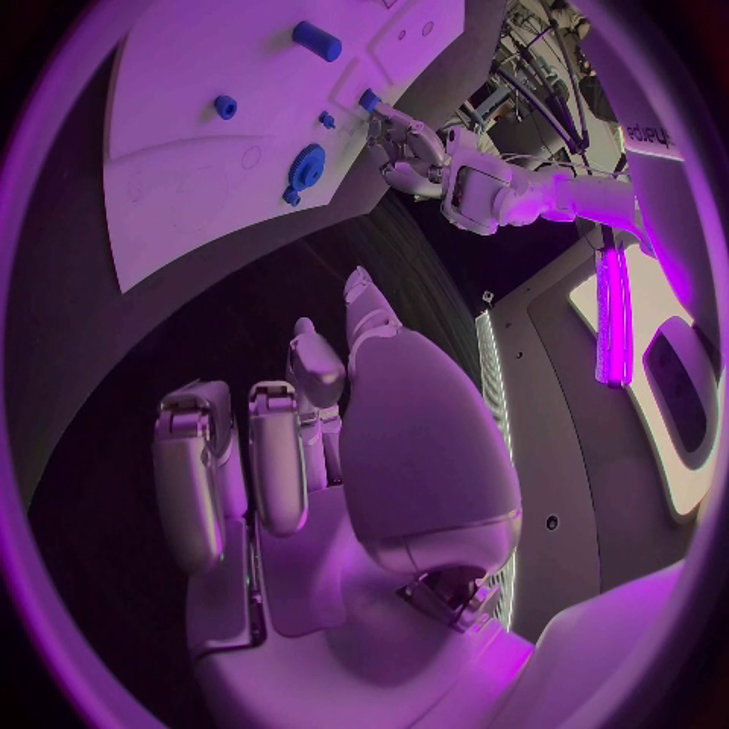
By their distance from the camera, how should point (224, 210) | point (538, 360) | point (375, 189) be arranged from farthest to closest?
point (538, 360) > point (375, 189) > point (224, 210)

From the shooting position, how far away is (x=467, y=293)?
250.3cm

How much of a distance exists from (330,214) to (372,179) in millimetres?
158

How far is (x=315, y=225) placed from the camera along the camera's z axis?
0.434 m

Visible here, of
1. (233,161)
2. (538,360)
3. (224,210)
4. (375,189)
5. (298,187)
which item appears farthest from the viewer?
(538,360)

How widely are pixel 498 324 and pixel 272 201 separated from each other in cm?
261.3

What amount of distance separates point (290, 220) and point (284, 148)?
6.30 inches

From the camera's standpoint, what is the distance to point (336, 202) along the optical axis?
42.8 centimetres

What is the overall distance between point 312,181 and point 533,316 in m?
2.403

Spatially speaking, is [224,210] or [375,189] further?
[375,189]

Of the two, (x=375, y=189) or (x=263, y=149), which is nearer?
(x=263, y=149)

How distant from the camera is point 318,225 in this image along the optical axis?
0.444m

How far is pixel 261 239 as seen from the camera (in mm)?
295

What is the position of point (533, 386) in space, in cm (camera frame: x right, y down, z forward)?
(141.3, 15.0, 129.1)

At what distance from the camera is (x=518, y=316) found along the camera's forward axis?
1.879 m

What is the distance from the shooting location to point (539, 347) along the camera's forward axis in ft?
4.679

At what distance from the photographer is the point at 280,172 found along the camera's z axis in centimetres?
20.3

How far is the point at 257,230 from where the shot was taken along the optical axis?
0.870ft

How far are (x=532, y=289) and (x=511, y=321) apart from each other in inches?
19.65

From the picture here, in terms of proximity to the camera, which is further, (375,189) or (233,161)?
(375,189)

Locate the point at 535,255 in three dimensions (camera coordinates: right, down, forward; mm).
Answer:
(2299, -1121, 1934)

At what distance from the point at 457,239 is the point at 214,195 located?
281.6cm

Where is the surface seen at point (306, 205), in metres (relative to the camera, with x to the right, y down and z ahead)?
(-0.096, -0.230, 0.324)
